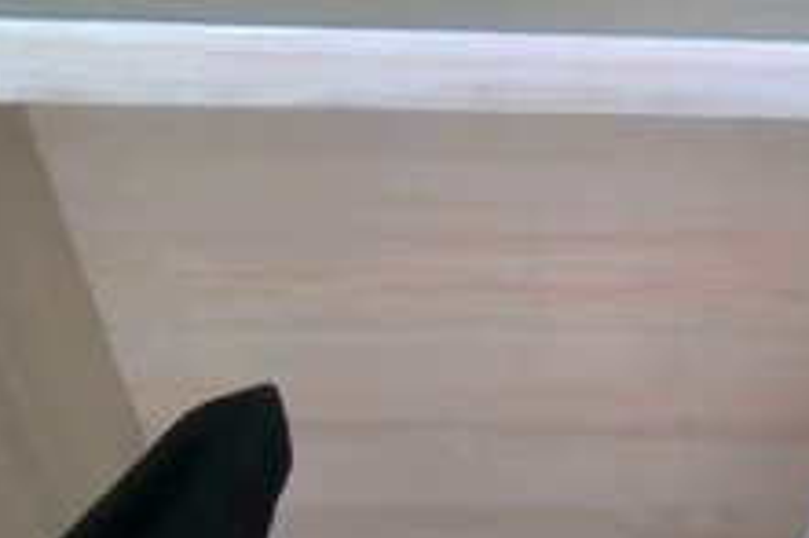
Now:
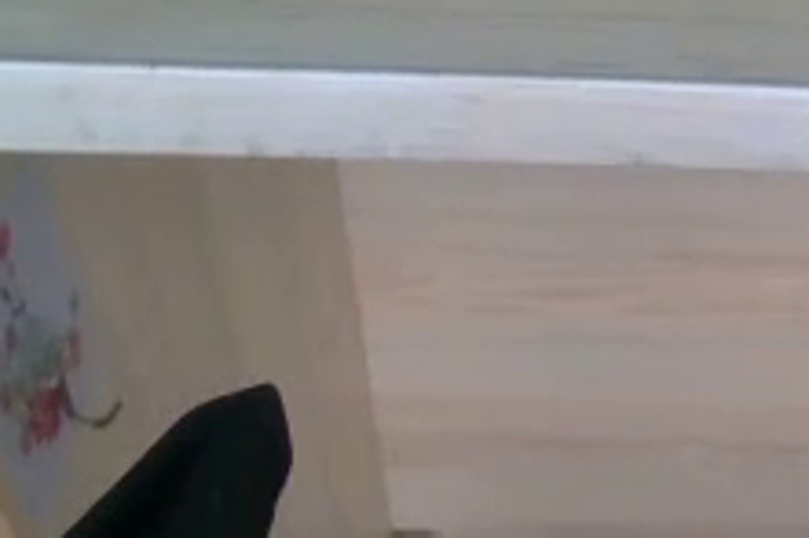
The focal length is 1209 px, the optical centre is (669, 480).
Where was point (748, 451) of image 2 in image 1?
[511, 433]
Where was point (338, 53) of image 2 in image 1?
out of view
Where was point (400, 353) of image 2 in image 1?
[137, 334]
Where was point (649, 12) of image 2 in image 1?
out of view
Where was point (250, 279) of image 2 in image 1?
out of view
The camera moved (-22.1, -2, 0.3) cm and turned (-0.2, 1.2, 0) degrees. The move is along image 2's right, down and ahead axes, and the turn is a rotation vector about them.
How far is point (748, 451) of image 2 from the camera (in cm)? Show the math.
Match in image 1: (511, 433)
Lens distortion: small
Corrected for the turn = (511, 433) rotated by (0.2, -1.2, 0) degrees = (485, 429)
Shift in x = 485 - 748 = -263 px
Pixels from centre = 485 - 669 = -184 px
Depth = (focal length × move right - pixels from centre × move ahead) / shift = (1209 × (-22.1) - (-184) × 0.3) / (-263) = (-26718.9 - (-55.2)) / (-263) = -26663.7 / (-263) = 101.4 cm
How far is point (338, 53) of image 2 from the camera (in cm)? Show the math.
Match in image 1: out of view, so can't triangulate
Depth ≈ 23.0 cm
